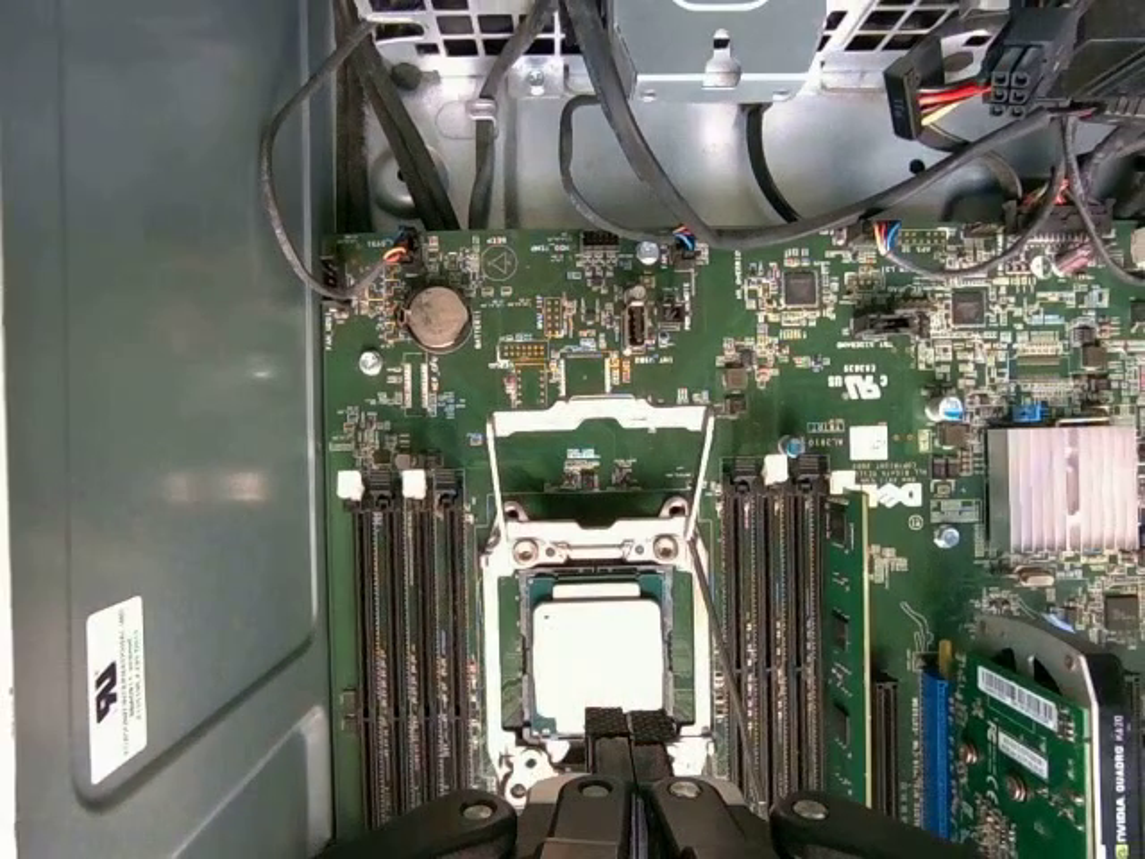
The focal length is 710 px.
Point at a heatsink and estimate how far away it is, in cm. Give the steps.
Position in the image: (1065, 493)
Edges: (1060, 426), (1064, 551)
Size in pixels = √((1064 − 1060)² + (551 − 426)²) = 125 px
Physical size ≈ 4.1 cm
Depth = focal length × physical size / size in pixels = 710 × 4.1 / 125 = 23.3 cm
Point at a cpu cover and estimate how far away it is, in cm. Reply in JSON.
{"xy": [598, 414], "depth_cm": 23.5}
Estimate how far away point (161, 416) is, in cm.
14.7
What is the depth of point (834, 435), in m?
0.241
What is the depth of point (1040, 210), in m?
0.232
